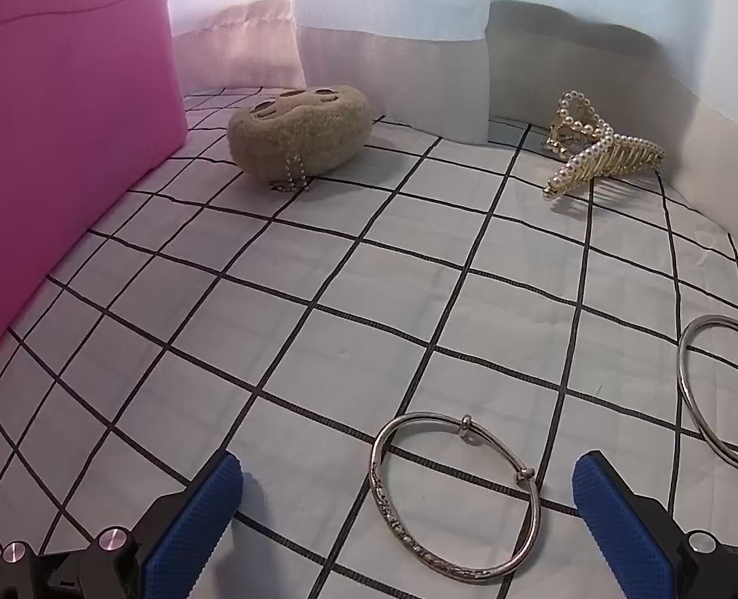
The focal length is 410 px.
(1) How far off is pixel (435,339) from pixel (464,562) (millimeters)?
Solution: around 73 millimeters
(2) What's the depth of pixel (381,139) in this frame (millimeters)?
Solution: around 231 millimeters
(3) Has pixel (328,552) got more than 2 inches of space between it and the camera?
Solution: yes
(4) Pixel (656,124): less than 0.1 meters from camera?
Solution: no
